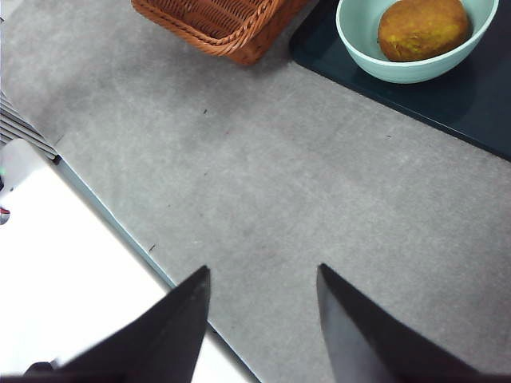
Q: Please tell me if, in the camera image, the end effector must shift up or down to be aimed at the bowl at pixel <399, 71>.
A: Head up to aim at the bowl at pixel <399, 71>.
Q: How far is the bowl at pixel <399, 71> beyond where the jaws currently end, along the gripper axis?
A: Approx. 190 millimetres.
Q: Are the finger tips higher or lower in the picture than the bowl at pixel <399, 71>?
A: In the picture, the finger tips appear lower than the bowl at pixel <399, 71>.
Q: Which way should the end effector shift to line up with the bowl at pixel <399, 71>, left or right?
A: Right, that's it.
